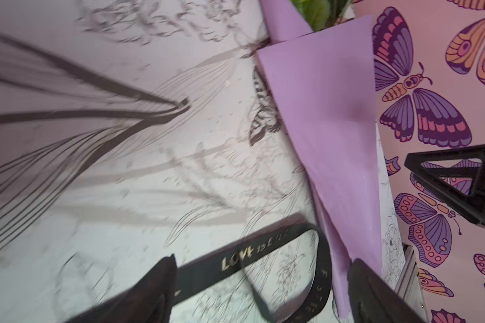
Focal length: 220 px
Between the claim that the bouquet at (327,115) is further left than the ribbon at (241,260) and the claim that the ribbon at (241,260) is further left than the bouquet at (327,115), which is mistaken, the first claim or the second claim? the first claim
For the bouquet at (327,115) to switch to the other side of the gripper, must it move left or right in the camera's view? left
